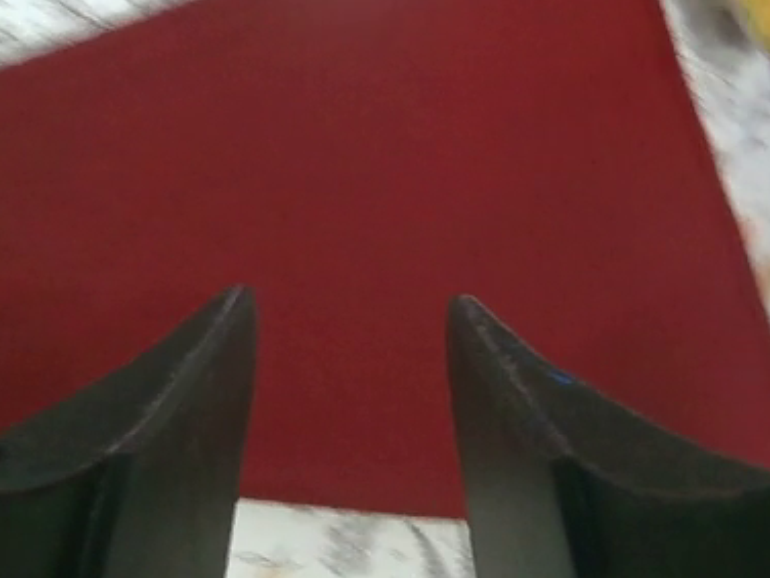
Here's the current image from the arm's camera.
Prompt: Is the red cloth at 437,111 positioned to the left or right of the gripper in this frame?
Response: right

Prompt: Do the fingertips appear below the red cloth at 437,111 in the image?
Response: yes

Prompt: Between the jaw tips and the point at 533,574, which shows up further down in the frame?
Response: the point at 533,574

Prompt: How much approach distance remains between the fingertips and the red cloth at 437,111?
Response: 15.8 centimeters

